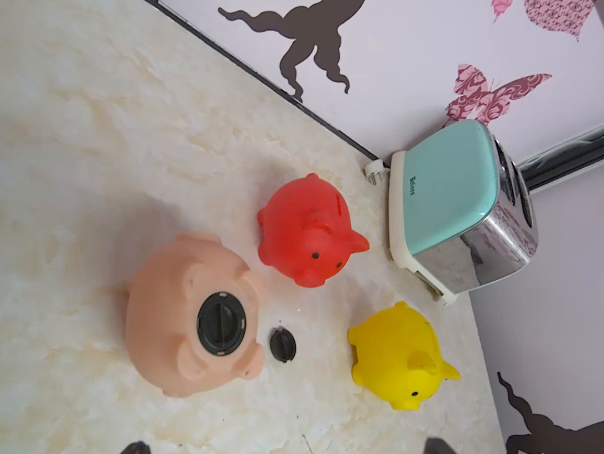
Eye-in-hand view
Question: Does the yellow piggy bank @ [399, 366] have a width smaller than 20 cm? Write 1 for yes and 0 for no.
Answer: 1

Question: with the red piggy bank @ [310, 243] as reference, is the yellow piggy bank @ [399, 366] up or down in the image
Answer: Down

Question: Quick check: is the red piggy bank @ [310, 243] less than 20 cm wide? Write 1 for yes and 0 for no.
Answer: 1

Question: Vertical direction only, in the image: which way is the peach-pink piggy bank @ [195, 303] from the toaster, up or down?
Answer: Down

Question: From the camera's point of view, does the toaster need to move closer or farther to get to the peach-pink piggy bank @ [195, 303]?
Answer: Closer

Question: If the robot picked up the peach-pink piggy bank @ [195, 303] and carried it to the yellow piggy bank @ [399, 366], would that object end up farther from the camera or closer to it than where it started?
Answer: Farther

